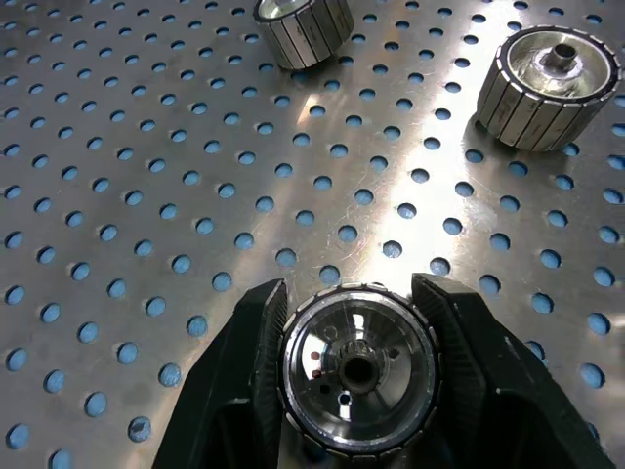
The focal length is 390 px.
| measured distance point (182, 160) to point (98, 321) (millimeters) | 66 |
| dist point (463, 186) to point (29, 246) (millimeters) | 158 |
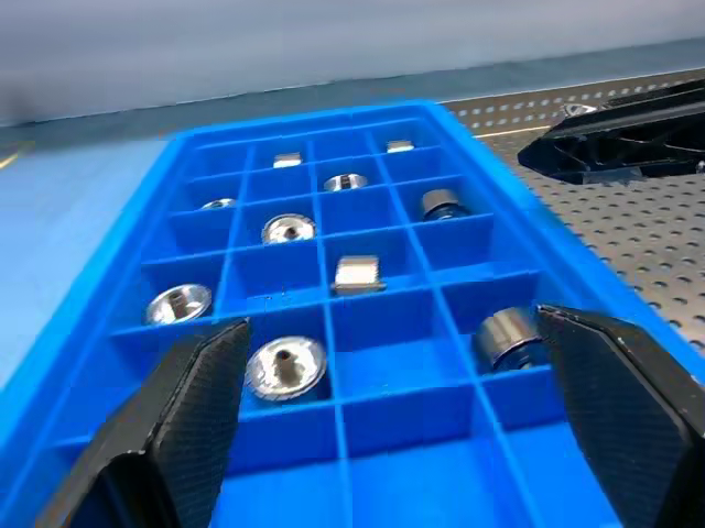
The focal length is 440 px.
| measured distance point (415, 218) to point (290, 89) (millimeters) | 527 |
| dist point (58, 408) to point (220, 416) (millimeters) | 109 |
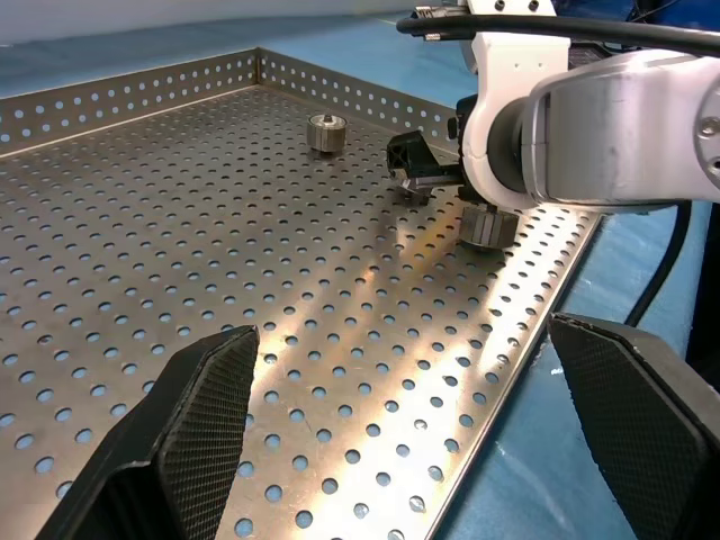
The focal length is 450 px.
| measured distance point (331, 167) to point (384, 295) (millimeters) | 157 |
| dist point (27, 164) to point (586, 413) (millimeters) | 408 |
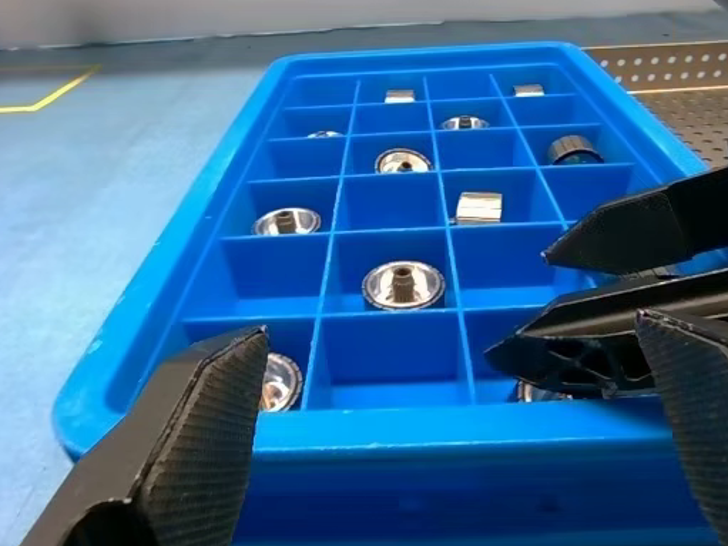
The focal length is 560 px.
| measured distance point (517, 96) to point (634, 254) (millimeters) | 232 |
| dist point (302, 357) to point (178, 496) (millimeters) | 149 |
